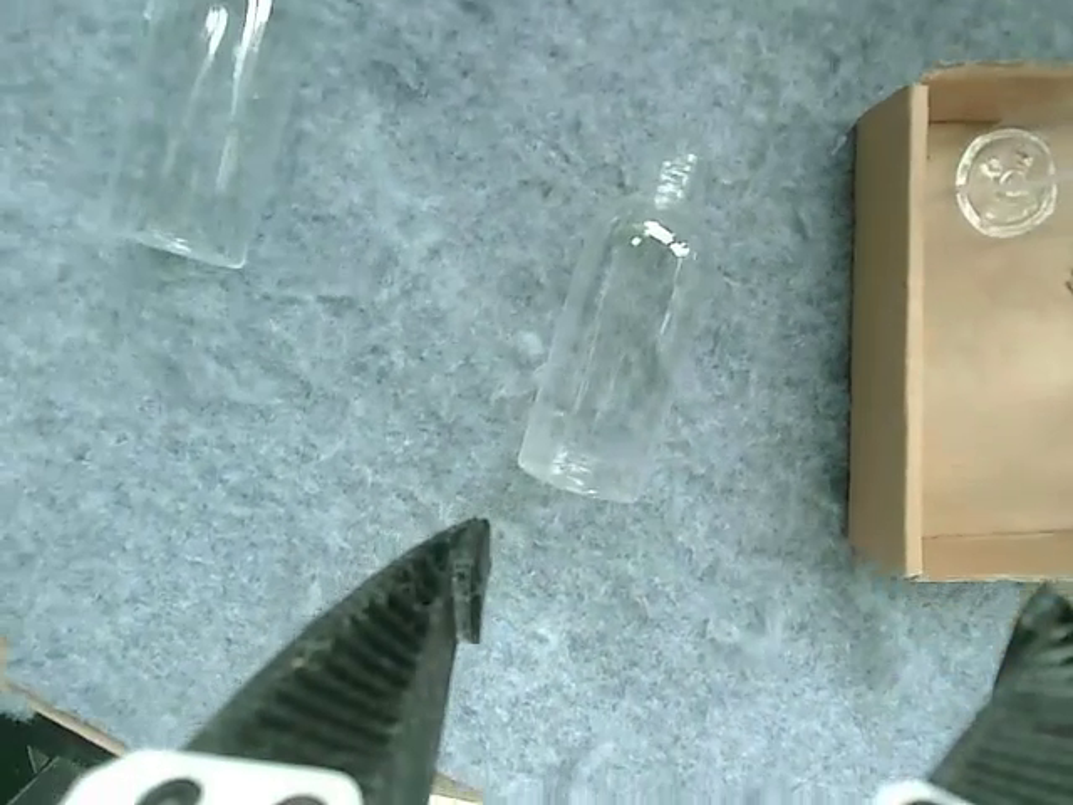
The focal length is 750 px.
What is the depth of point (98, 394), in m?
0.26
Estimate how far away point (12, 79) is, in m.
0.24
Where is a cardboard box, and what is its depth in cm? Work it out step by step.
Position in the image: (887, 336)
Edge pixels: (960, 67), (960, 581)
Span in pixels = 581 - 67 = 514 px
Physical span ~ 15.4 cm
Depth = focal length * physical span / span in pixels = 750 * 15.4 / 514 = 22.5 cm
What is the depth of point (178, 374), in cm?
25.6
